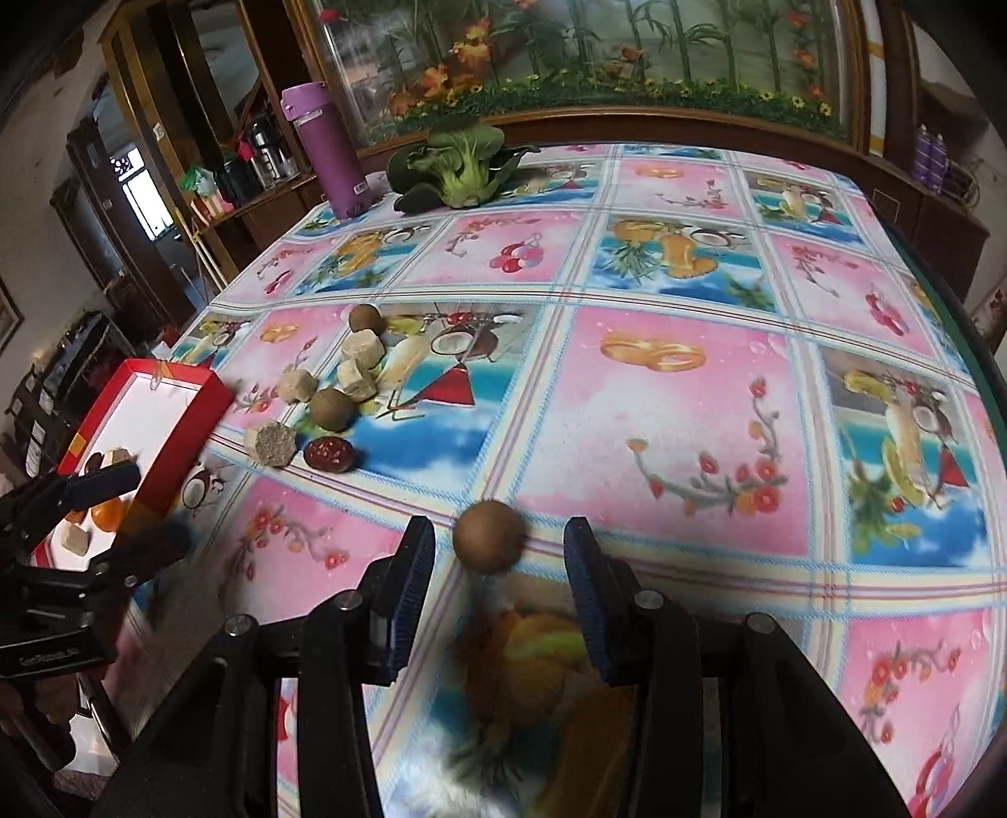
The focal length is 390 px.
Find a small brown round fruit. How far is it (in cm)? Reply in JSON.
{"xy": [488, 538], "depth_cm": 12.3}
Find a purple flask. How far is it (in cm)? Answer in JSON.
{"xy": [320, 146], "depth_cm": 36.7}
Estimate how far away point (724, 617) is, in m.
0.10
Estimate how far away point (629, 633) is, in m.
0.07
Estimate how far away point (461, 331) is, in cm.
22.2
